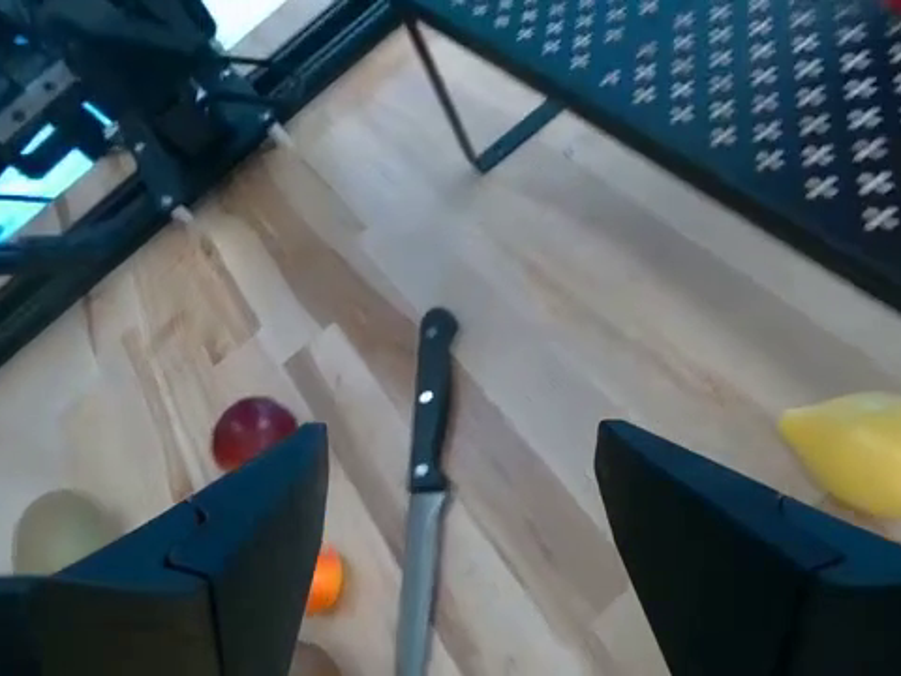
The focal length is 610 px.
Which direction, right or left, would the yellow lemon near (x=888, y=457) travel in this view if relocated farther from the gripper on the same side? right
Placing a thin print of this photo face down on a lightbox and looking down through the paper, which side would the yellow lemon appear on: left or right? left
